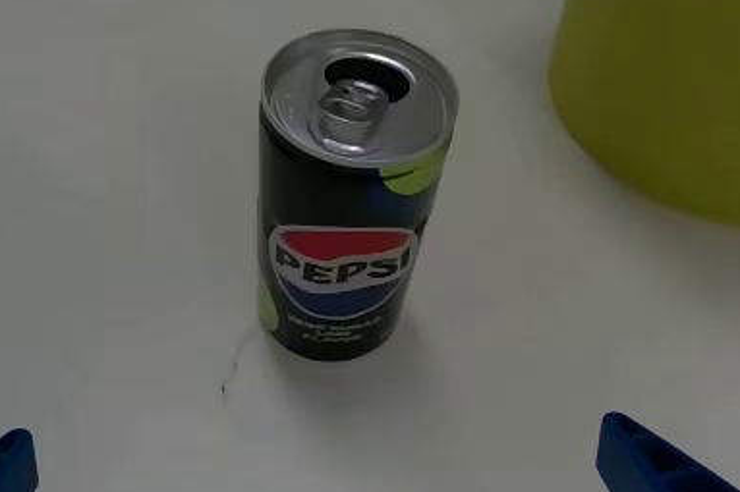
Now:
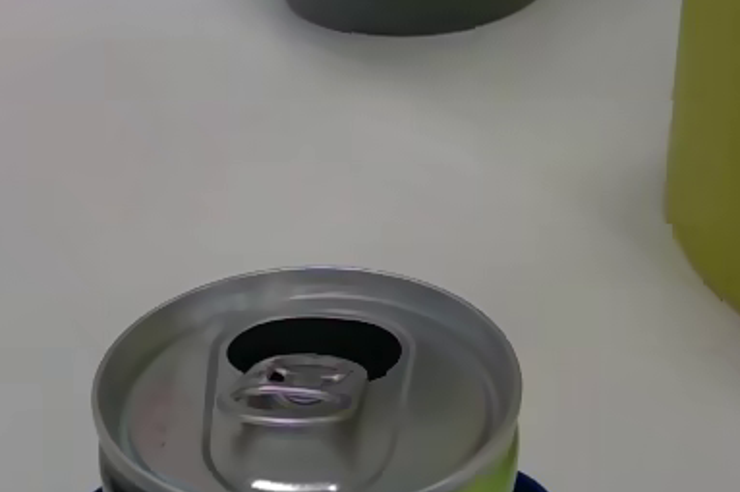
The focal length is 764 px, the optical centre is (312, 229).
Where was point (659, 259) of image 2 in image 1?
[533, 96]
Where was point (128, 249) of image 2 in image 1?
[163, 19]
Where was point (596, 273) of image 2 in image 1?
[489, 96]
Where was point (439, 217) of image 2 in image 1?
hidden
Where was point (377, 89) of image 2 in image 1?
out of view
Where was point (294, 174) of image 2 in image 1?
out of view
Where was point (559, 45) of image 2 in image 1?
out of view
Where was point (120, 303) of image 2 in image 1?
[157, 54]
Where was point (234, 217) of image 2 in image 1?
[244, 11]
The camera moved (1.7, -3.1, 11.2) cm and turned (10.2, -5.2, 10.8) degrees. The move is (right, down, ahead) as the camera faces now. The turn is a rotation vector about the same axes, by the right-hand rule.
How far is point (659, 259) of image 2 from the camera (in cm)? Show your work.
Match in image 1: (533, 96)
Lens distortion: small
Corrected for the turn = (533, 96) rotated by (-10.2, 5.2, -10.8) degrees = (588, 185)
Shift in y = 185 - 259 = -74 px
Pixels from centre = 185 - 229 = -44 px
Depth = (focal length × move down - pixels from centre × move ahead) / shift = (764 × (-3.1) - (-44) × 11.2) / (-74) = (-2368.4 - (-492.8)) / (-74) = -1875.6 / (-74) = 25.3 cm
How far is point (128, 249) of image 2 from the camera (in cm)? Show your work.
Match in image 1: (163, 19)
Lens distortion: small
Corrected for the turn = (163, 19) rotated by (-10.2, 5.2, -10.8) degrees = (214, 185)
Shift in x = 214 - 128 = 86 px
Pixels from centre = 214 - 312 = -98 px
Depth = (focal length × move right - pixels from centre × move ahead) / shift = (764 × 1.7 - (-98) × 11.2) / 86 = (1298.8 - (-1097.6)) / 86 = 2396.4 / 86 = 27.9 cm
